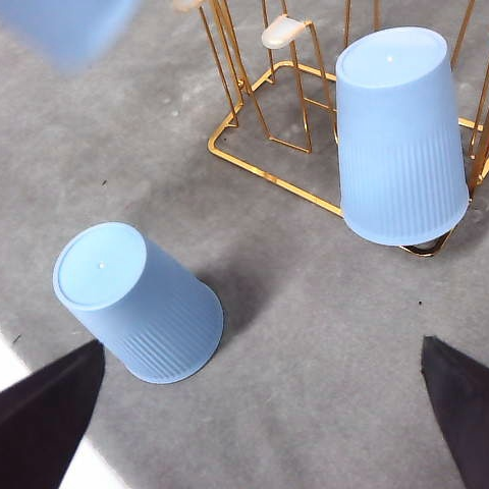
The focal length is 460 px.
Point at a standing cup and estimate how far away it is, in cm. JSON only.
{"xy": [138, 303], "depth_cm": 25.6}
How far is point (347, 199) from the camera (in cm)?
29.5
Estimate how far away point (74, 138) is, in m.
0.480
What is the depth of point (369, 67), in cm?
23.8
